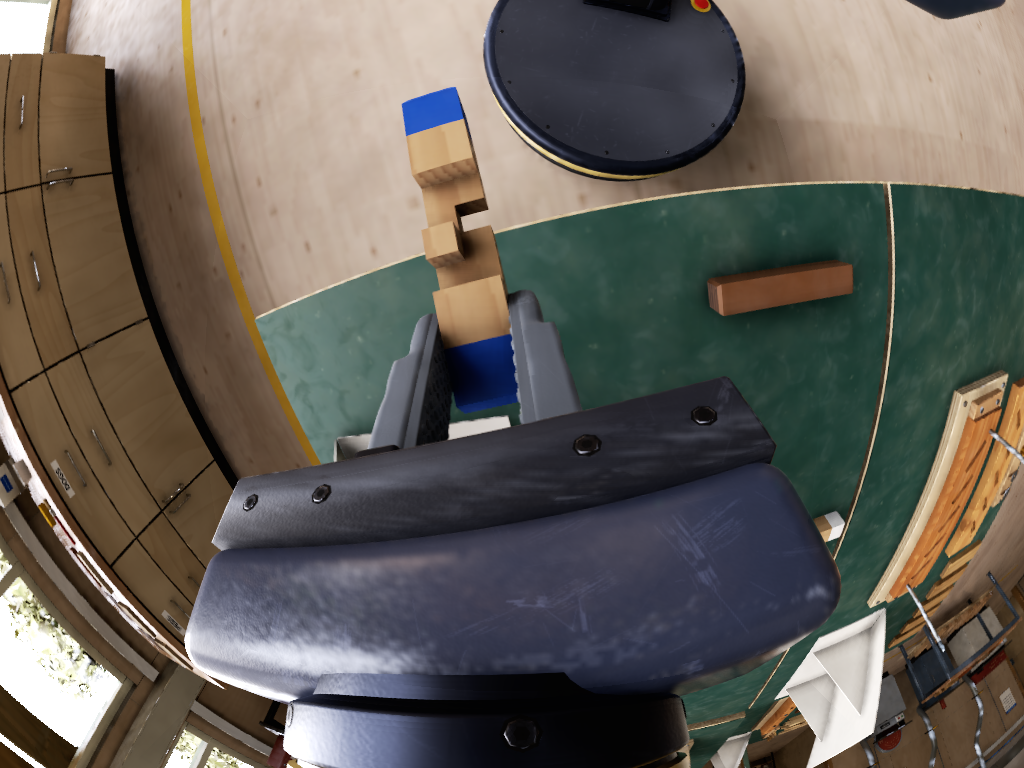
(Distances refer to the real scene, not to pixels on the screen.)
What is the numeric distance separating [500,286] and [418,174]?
6.1 centimetres

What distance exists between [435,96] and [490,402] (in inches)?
5.38

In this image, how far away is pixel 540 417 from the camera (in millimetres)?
88

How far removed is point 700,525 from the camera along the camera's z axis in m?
0.045

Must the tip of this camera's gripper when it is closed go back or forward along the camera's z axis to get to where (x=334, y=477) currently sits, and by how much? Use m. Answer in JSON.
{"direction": "back", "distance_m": 0.084}

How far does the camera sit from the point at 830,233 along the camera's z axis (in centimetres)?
24.9

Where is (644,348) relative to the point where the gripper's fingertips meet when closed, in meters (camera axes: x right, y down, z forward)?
(0.125, -0.006, 0.164)

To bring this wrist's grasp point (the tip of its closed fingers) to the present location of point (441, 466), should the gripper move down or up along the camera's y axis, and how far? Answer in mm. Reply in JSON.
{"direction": "down", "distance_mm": 38}

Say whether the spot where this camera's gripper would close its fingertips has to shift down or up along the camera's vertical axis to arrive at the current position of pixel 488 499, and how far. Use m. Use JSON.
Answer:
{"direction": "down", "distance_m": 0.042}

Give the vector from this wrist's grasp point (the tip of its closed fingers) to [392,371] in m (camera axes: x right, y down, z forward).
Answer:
(-0.026, 0.020, -0.033)

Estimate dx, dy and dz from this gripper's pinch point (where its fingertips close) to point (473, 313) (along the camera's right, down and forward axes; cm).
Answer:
(-0.1, -0.1, -1.6)

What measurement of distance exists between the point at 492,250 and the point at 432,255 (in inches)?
0.99

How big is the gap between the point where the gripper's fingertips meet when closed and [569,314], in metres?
0.173

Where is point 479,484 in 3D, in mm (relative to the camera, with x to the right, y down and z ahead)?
(-5, 16, 61)

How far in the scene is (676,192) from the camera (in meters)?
0.915

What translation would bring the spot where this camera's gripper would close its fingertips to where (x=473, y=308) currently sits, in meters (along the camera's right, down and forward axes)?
(-0.001, -0.003, -0.016)

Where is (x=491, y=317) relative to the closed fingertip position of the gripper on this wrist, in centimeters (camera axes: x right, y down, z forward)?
(0.5, 0.0, -1.7)

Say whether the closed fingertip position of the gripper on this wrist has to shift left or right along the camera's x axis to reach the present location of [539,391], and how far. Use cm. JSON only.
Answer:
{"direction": "right", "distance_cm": 1.9}

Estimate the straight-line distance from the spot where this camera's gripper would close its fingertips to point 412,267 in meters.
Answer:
0.185

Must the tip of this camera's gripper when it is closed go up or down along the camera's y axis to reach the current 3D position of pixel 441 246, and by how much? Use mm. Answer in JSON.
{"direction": "up", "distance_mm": 27}
